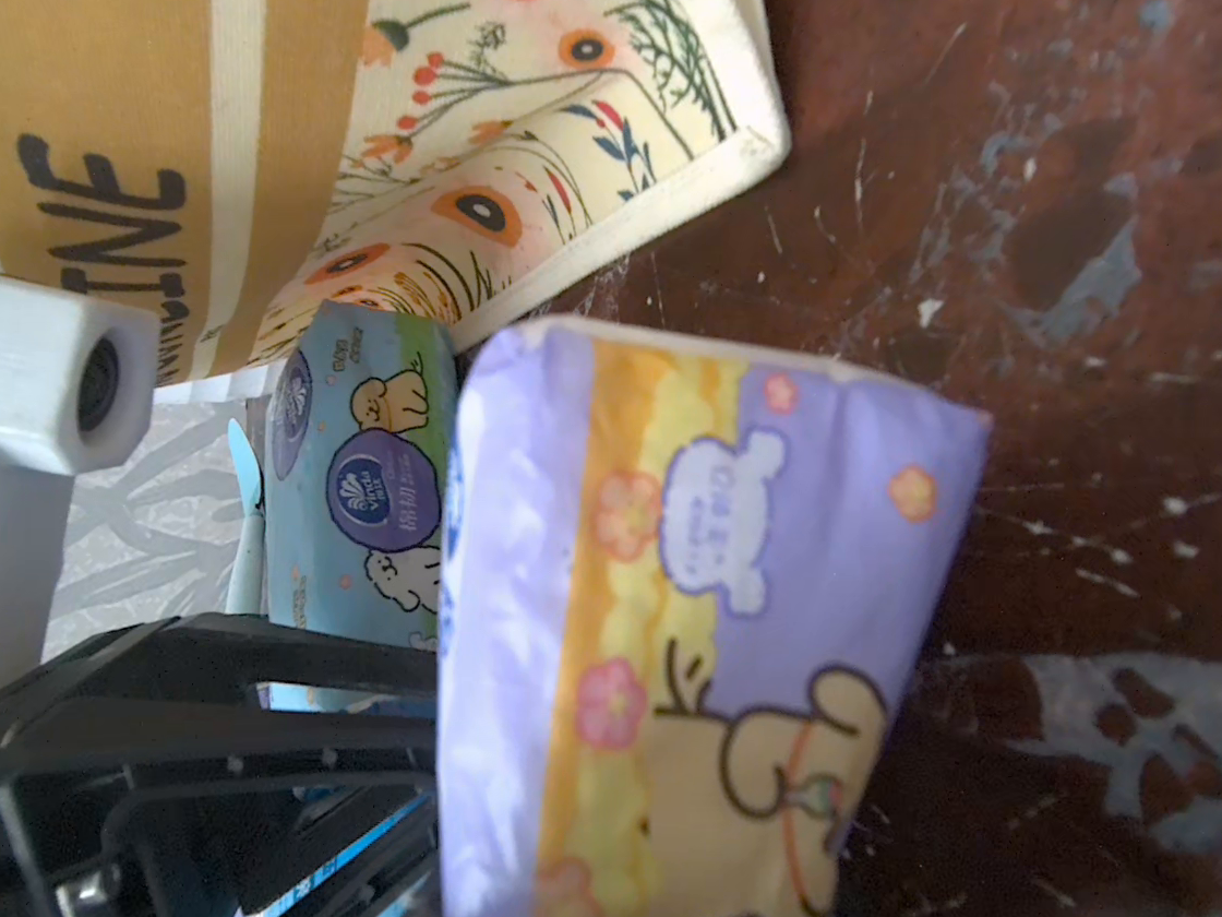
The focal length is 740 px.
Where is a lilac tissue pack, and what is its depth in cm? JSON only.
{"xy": [707, 515], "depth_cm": 6.7}
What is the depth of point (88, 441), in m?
0.145
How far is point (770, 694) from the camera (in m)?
0.069
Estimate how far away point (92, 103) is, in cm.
14.6
